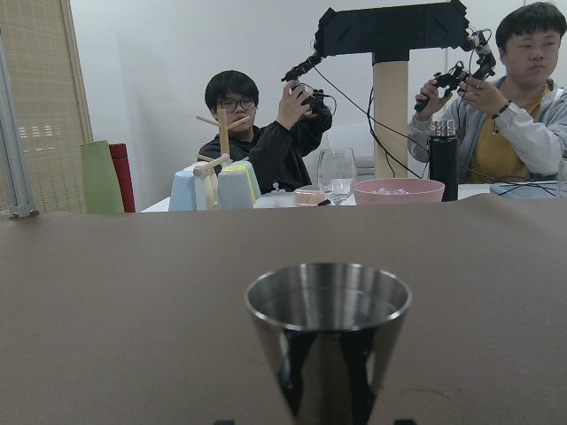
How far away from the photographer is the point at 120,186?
867mm

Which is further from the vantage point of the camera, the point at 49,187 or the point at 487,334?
the point at 49,187

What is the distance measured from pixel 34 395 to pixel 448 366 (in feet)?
0.886

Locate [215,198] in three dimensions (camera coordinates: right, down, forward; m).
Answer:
(-0.143, -0.034, 0.861)

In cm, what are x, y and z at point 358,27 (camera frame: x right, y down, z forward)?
(21.6, -54.8, 119.9)

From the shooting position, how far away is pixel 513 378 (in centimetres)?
25.4

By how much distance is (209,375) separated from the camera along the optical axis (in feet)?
0.903

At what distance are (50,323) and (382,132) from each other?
1.089 m

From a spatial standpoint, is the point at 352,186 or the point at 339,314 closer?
the point at 339,314

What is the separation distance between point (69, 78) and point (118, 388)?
1.850 m

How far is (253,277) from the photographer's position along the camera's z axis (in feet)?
1.439

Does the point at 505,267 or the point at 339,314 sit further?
the point at 505,267

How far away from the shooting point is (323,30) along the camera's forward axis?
1214mm

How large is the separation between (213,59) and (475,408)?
253.3 cm

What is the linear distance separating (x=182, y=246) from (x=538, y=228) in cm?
47.0

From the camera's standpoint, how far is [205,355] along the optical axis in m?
0.299

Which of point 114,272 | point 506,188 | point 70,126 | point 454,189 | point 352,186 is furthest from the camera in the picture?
point 70,126

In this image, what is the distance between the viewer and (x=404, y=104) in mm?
1238

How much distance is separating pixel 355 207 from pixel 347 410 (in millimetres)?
608

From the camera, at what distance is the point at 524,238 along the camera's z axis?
0.502 m

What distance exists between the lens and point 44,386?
0.273 m

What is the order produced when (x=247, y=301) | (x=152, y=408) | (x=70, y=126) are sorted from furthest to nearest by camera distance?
1. (x=70, y=126)
2. (x=152, y=408)
3. (x=247, y=301)

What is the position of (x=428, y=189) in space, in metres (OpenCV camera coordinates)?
(0.329, -0.057, 0.939)
